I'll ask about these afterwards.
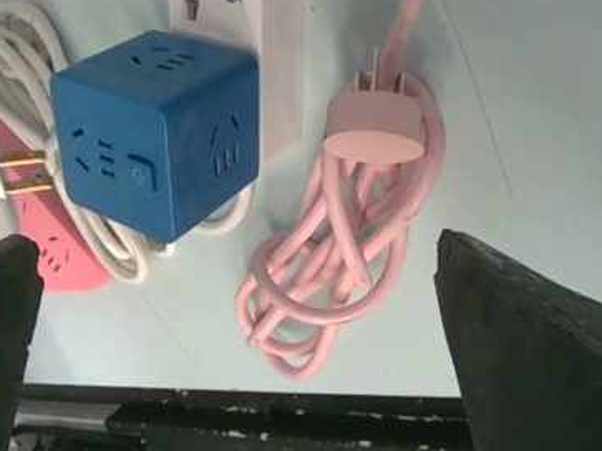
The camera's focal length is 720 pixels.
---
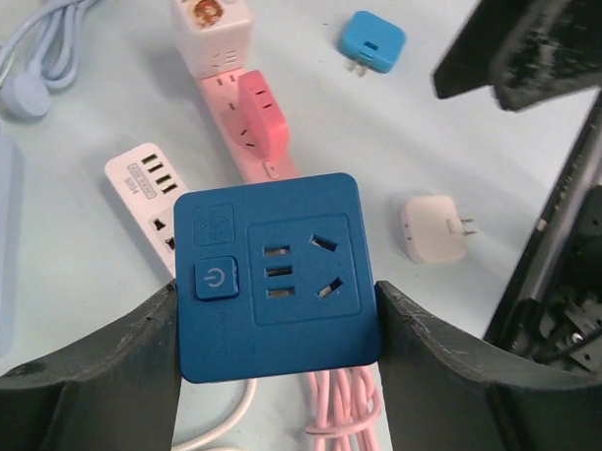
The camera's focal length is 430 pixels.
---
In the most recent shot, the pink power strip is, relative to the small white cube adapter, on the left.
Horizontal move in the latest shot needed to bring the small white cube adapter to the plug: left.
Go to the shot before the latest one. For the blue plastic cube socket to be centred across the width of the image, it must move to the right.
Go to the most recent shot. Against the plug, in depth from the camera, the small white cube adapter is farther.
